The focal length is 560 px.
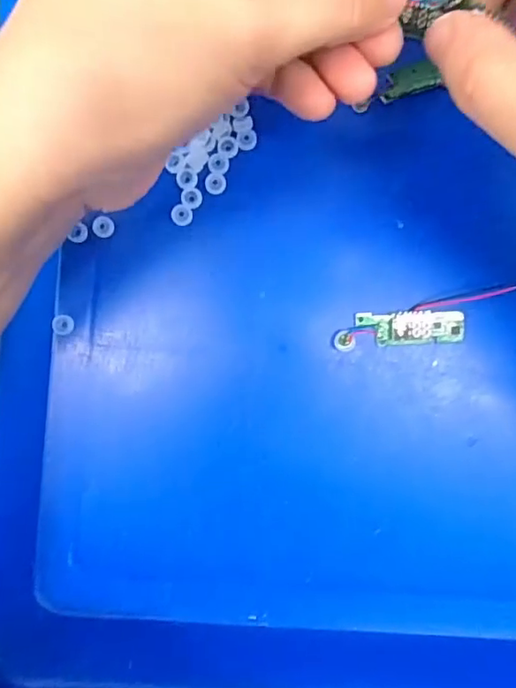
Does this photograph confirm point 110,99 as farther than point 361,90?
No

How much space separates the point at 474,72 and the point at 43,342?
166mm

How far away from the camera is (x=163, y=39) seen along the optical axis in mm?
113

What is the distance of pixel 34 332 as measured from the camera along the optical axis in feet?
0.674

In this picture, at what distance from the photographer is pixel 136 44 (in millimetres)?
112

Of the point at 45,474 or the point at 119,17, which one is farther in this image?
the point at 45,474

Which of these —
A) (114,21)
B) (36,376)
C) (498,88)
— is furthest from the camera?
(36,376)

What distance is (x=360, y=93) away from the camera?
6.01 inches

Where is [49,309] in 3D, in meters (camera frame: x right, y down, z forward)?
(-0.078, -0.013, 0.210)

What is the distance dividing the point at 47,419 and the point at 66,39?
141 millimetres

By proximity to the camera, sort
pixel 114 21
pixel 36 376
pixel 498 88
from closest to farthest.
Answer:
pixel 114 21 < pixel 498 88 < pixel 36 376

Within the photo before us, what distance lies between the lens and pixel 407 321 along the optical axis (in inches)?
8.49

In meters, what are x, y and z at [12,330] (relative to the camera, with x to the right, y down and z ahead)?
(-0.086, -0.005, 0.197)

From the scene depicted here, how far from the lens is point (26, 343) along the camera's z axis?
0.202 meters

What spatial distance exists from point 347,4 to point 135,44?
0.052 m

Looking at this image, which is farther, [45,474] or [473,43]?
[45,474]

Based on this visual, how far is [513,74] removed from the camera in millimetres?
133

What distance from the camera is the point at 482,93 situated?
0.449 ft

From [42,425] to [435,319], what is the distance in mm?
155

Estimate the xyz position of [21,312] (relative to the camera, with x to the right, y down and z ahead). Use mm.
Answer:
(-85, -11, 200)

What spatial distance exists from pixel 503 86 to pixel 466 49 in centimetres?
1.5

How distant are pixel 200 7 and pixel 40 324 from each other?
13.2 centimetres

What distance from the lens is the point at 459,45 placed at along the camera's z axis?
142 millimetres
